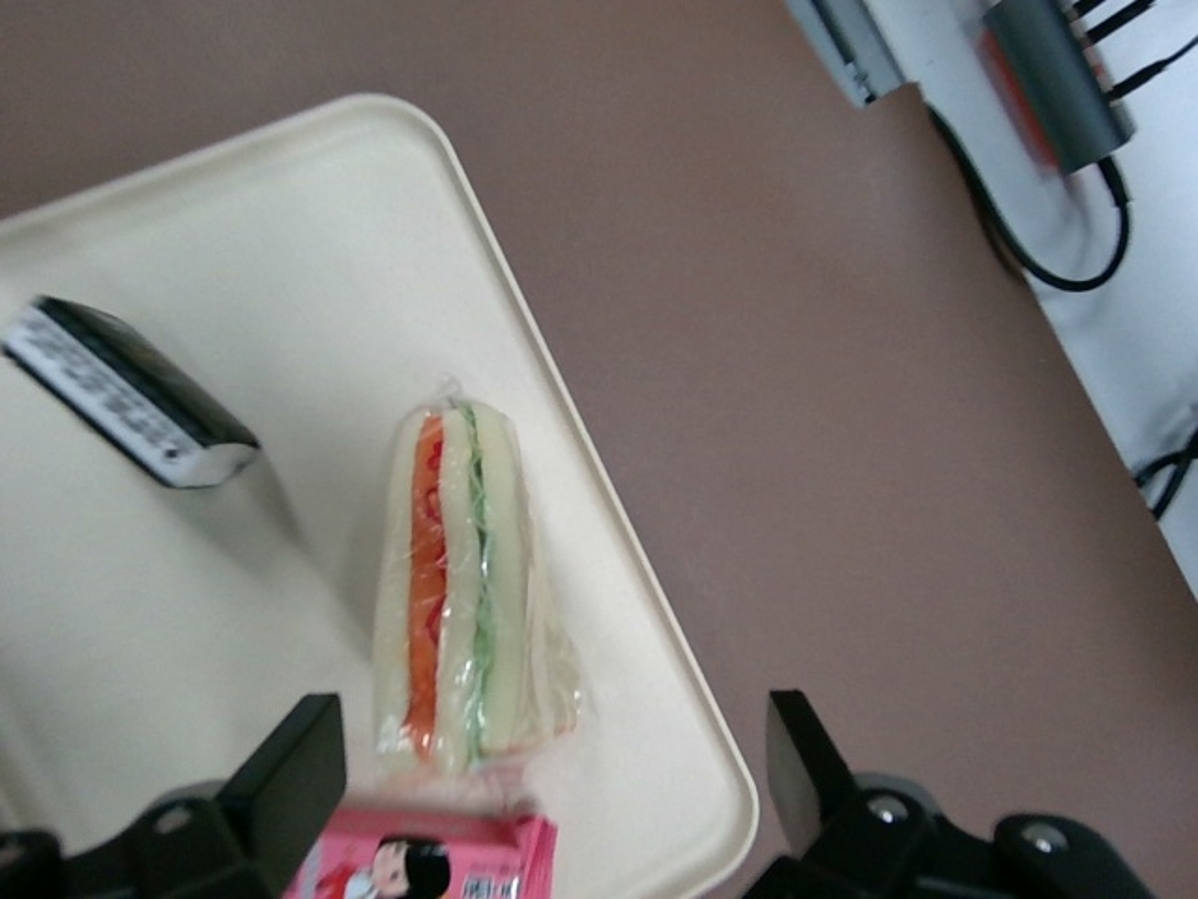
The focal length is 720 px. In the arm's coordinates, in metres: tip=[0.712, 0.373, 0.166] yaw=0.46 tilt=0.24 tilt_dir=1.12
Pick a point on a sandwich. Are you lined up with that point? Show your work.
Sandwich: pixel (465, 585)
Going straight down, the gripper lands at: (527, 611)
Offset right in the picture ≈ -0.022 m
Offset up in the picture ≈ 0.011 m
Picture right, in the arm's axes = (cos(yaw), sin(yaw)) = (cos(0.46), sin(0.46)) = (0.896, 0.444)
Picture up, in the arm's axes = (-sin(yaw), cos(yaw)) = (-0.444, 0.896)
Move = offset right × picture right + offset up × picture up = -0.022 × (0.896, 0.444) + 0.011 × (-0.444, 0.896) = (-0.025, 0.000) m
Goal = tip + move = (0.712, 0.373) + (-0.025, 0.000) = (0.687, 0.373) m
Distance to move = √((-0.025)² + 0.000²) = 0.025 m
Lined up (within 0.02 m)? 0.025 ≥ 0.02, so no
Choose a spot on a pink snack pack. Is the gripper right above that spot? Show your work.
Pink snack pack: pixel (435, 862)
Going straight down, the gripper lands at: (527, 611)
Offset right in the picture ≈ -0.036 m
Offset up in the picture ≈ -0.102 m
Picture right, in the arm's axes = (cos(yaw), sin(yaw)) = (cos(0.46), sin(0.46)) = (0.896, 0.444)
Picture up, in the arm's axes = (-sin(yaw), cos(yaw)) = (-0.444, 0.896)
Move = offset right × picture right + offset up × picture up = -0.036 × (0.896, 0.444) + (-0.102) × (-0.444, 0.896) = (0.013, -0.107) m
Goal = tip + move = (0.712, 0.373) + (0.013, -0.107) = (0.725, 0.266) m
Distance to move = √(0.013² + (-0.107)²) = 0.108 m
Lined up (within 0.02 m)? 0.108 ≥ 0.02, so no
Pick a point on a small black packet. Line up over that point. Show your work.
Small black packet: pixel (124, 394)
Going straight down, the gripper lands at: (527, 611)
Offset right in the picture ≈ -0.134 m
Offset up in the picture ≈ 0.078 m
Picture right, in the arm's axes = (cos(yaw), sin(yaw)) = (cos(0.46), sin(0.46)) = (0.896, 0.444)
Picture up, in the arm's axes = (-sin(yaw), cos(yaw)) = (-0.444, 0.896)
Move = offset right × picture right + offset up × picture up = -0.134 × (0.896, 0.444) + 0.078 × (-0.444, 0.896) = (-0.155, 0.010) m
Goal = tip + move = (0.712, 0.373) + (-0.155, 0.010) = (0.557, 0.383) m
Distance to move = √((-0.155)² + 0.010²) = 0.155 m
Already lined up (within 0.02 m)? 0.155 ≥ 0.02, so no
